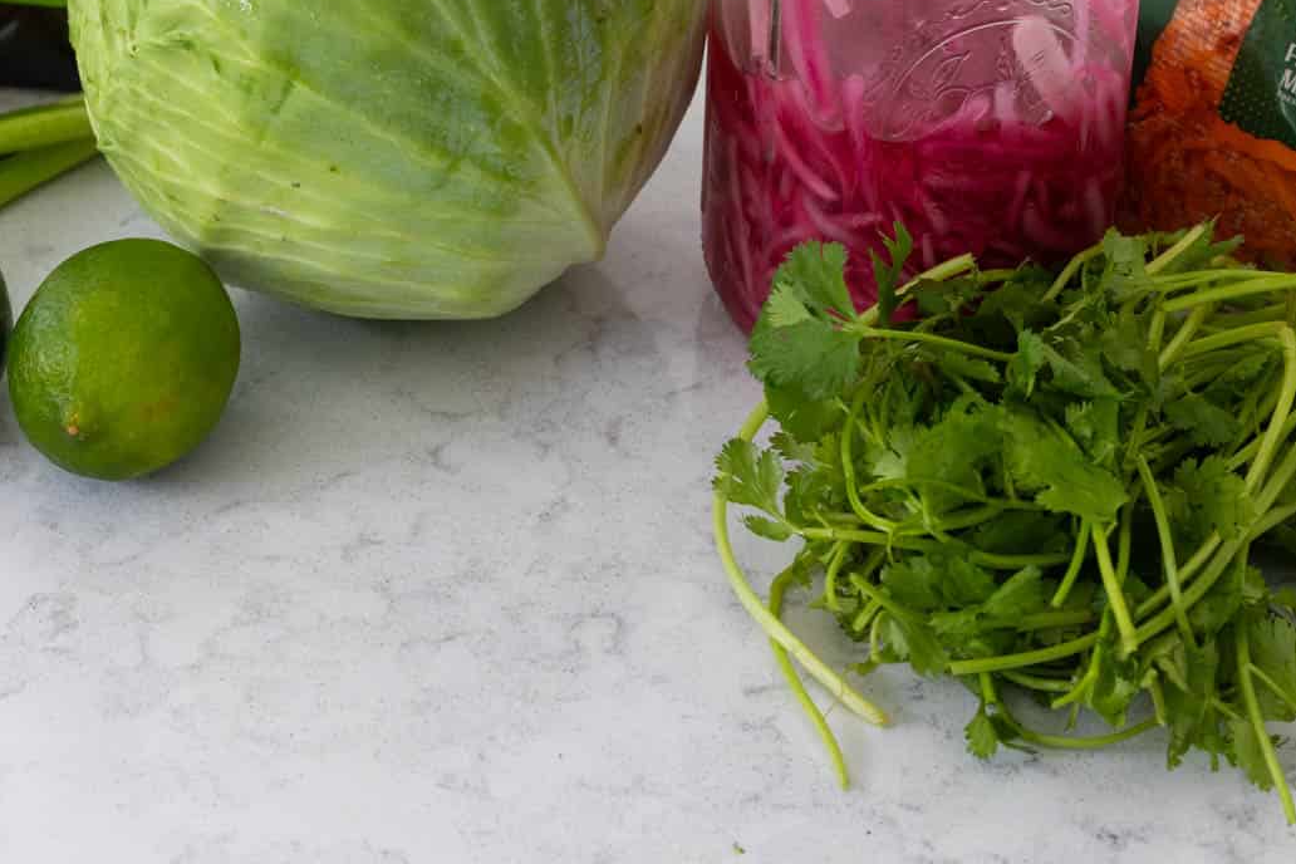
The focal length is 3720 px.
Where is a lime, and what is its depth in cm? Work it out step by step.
Pixel: (123, 358)
Edge pixels: (49, 457), (200, 258)
Size in pixels = sqrt((200 - 49)^2 + (457 - 258)^2) = 250 px
Real size ≈ 5.5 cm
Depth = focal length * real size / size in pixels = 3720 * 5.5 / 250 = 81.8 cm
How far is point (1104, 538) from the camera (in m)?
0.770
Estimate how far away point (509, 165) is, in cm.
83.5
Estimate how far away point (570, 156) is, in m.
0.845
